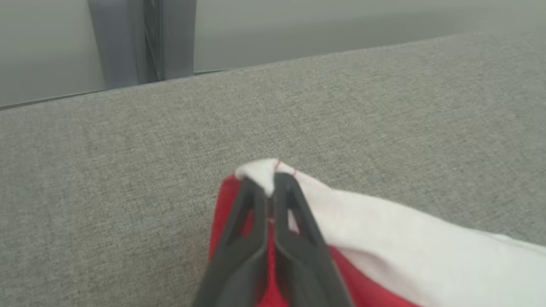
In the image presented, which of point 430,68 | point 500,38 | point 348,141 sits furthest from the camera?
point 500,38

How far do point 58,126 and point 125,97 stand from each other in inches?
1.40

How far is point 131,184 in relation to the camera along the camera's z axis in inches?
6.67

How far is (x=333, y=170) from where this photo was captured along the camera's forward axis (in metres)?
0.190

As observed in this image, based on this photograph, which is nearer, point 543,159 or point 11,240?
point 11,240

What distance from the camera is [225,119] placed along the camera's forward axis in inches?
8.00

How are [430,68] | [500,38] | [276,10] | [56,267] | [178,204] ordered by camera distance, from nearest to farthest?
1. [56,267]
2. [178,204]
3. [430,68]
4. [500,38]
5. [276,10]

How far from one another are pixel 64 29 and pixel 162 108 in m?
0.309

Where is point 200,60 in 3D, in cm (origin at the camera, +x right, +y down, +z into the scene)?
(-10.3, -13.2, 55.9)

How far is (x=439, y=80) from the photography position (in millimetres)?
255

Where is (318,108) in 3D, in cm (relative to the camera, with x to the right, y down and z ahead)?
(2.5, -2.5, 21.8)

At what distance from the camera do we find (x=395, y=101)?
0.232 meters

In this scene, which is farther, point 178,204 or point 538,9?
point 538,9

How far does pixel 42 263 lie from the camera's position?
0.470 ft

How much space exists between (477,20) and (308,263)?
2.541ft

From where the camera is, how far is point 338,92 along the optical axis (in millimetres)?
231

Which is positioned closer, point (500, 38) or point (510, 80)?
point (510, 80)

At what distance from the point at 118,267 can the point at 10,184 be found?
0.198 ft

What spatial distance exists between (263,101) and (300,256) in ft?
0.486

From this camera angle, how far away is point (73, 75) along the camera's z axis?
1.599 feet

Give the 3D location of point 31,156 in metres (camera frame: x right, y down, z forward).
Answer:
(-0.106, 0.001, 0.171)

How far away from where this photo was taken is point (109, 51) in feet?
1.513

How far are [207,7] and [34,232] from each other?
0.403 meters
